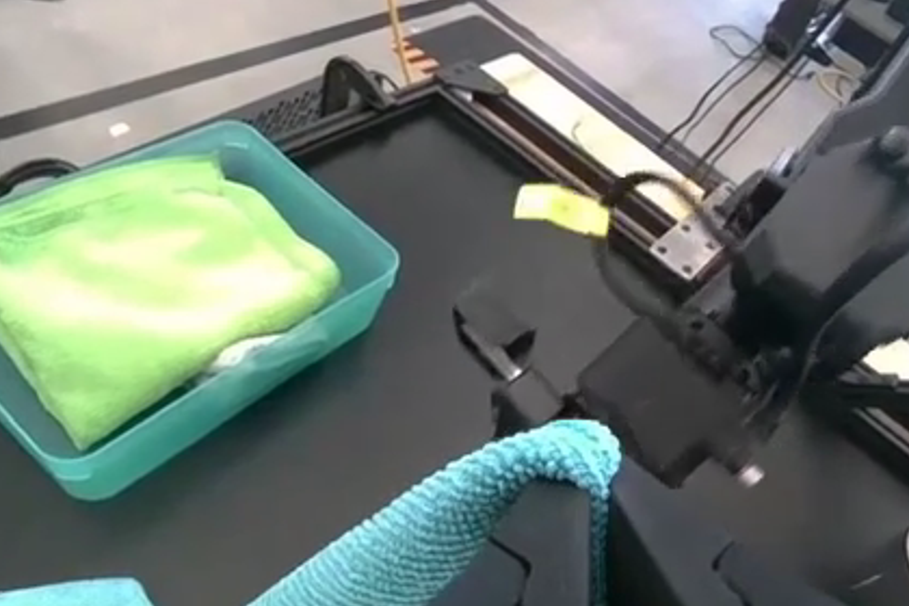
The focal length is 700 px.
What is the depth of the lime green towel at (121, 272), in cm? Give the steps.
Real size: about 19.5 cm
Endpoints: (1, 344), (256, 193)
Size in the image = sqrt((256 - 1)^2 + (344 - 193)^2) = 296 px
Depth = focal length * real size / size in the image = 700 * 19.5 / 296 = 46.1 cm
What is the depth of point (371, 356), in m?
0.524
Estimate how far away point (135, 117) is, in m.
1.721
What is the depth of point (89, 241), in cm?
43.7
